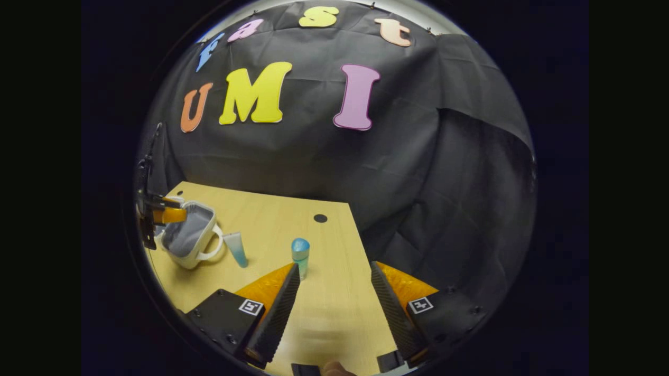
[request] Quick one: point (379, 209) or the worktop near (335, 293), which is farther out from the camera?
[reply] Point (379, 209) is further away.
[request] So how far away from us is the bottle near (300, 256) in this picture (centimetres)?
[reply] 31.1 centimetres.
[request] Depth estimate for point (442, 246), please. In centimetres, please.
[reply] Roughly 66.8 centimetres.
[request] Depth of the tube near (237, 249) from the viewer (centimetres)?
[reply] The camera is 31.4 centimetres from the tube near (237, 249).
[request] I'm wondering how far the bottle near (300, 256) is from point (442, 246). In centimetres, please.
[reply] Best guess: 74.4 centimetres.
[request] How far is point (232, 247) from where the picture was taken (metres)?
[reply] 0.303 metres, roughly.
